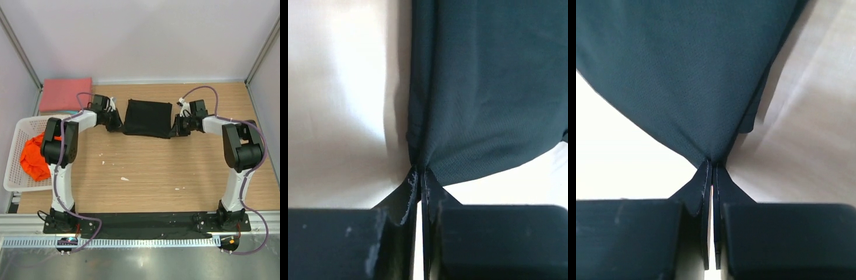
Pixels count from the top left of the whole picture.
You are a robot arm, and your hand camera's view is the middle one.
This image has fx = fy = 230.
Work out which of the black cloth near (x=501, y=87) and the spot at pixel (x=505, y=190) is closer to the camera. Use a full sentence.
Out of the black cloth near (x=501, y=87) and the spot at pixel (x=505, y=190), closest to the camera is the black cloth near (x=501, y=87).
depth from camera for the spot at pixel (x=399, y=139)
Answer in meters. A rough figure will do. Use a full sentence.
From where the picture was taken, the spot at pixel (x=399, y=139) is about 0.14 m away.
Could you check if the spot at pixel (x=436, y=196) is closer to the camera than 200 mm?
yep
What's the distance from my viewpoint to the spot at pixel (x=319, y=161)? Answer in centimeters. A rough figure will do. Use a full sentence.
The distance between the lens and the spot at pixel (x=319, y=161) is 11 cm.
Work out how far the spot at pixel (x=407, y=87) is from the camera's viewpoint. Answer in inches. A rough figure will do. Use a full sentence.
The depth of the spot at pixel (x=407, y=87) is 5 in.
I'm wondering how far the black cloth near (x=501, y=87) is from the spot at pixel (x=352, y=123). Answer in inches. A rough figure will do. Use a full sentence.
A string stretched from the spot at pixel (x=352, y=123) to the black cloth near (x=501, y=87) would measure 5 in.
